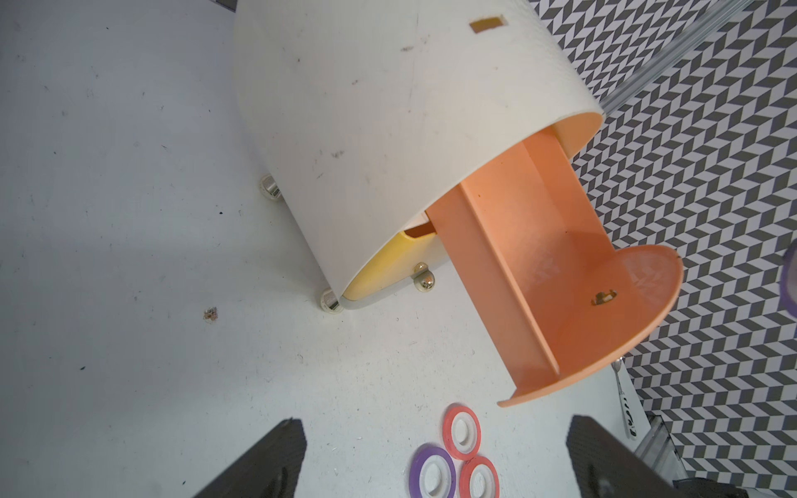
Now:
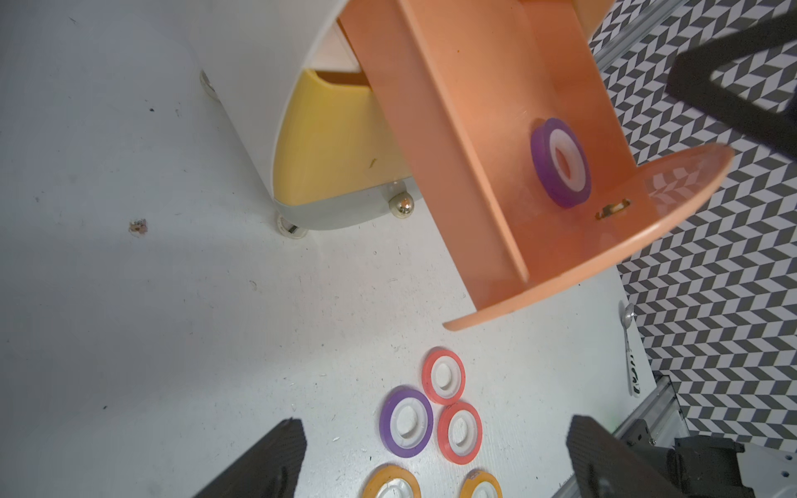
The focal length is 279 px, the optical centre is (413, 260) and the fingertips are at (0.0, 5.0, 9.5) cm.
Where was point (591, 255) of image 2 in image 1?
[602, 351]
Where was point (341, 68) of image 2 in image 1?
[418, 224]
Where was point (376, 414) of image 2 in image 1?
[406, 473]
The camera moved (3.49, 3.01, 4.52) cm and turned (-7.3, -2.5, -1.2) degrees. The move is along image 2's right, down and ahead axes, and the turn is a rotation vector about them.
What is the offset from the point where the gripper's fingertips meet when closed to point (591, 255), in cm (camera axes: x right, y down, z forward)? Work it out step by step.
Match in image 1: (602, 351)
Lens distortion: small, but non-square pixels can throw off triangulation
Depth by eye ≈ 8.8 cm
Right of the camera = (x - centre x) * depth / focal length = (591 - 413) * 8.8 / 279 = 5.6 cm
Down from the camera = (y - centre y) * depth / focal length = (255 - 260) * 8.8 / 279 = -0.2 cm
Offset = (right, down, depth) - fingertips = (5.6, -0.2, 8.8) - (0.0, 5.0, 9.5) = (5.6, -5.2, -0.7) cm
Between the fingers? no
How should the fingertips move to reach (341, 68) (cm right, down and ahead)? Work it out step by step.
Match in image 1: (418, 224)
Lens distortion: small
Corrected for the turn = (418, 224) rotated by (7.3, 2.5, 1.2) degrees = (432, 187)
Shift in y = 187 - 68 = 119 px
Pixels from centre = 187 - 260 = -73 px
Depth = (focal length * move down - pixels from centre * move ahead) / shift = (279 * 3.01 - (-73) * 4.52) / 119 = (839.79 - (-329.96)) / 119 = 1169.75 / 119 = 9.8 cm
Right of the camera ≈ -2.6 cm
Down from the camera ≈ -6.4 cm
Offset = (right, down, depth) - fingertips = (-2.6, -6.4, 9.8) - (0.0, 5.0, 9.5) = (-2.6, -11.4, 0.3) cm
Between the fingers? no
